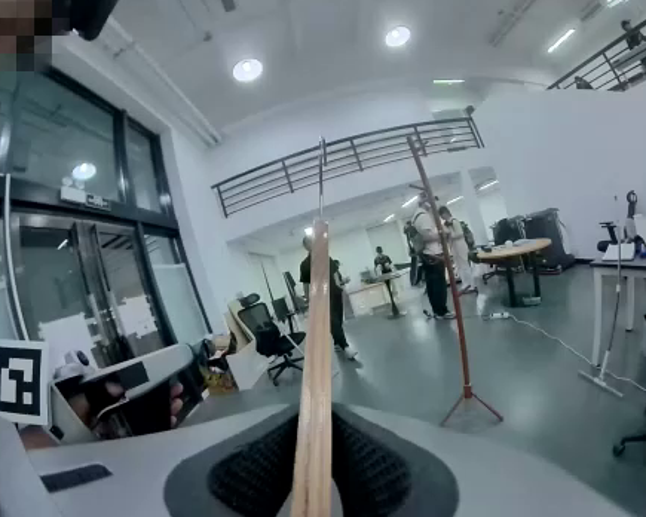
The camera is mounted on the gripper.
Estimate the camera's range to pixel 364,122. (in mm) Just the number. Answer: 5240
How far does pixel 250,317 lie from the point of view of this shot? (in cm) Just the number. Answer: 302
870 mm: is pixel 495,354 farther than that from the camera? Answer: yes
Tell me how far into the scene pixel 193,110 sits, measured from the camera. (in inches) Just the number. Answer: 153
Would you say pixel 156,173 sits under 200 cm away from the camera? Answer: no
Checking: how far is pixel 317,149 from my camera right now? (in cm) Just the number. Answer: 514
